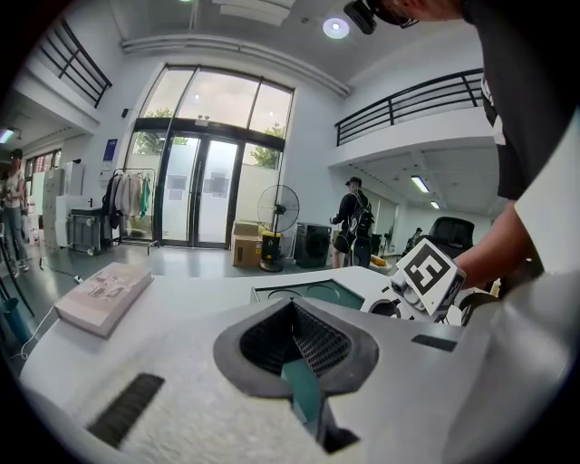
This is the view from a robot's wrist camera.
Let me know how far beyond the spot at x=193, y=166 the spot at x=294, y=152 sits along the viewing direction.
~0.63 metres

Can you measure the spot at x=198, y=254 to the spot at x=264, y=243?
~1.36 metres

Estimate the true distance between the spot at x=260, y=267 and the spot at x=400, y=136.
~3.42 metres

Find the distance between the spot at x=266, y=132 and the camera.
~2.87 metres

Guess how far the spot at x=198, y=254 is from the lens.
~2.43 metres

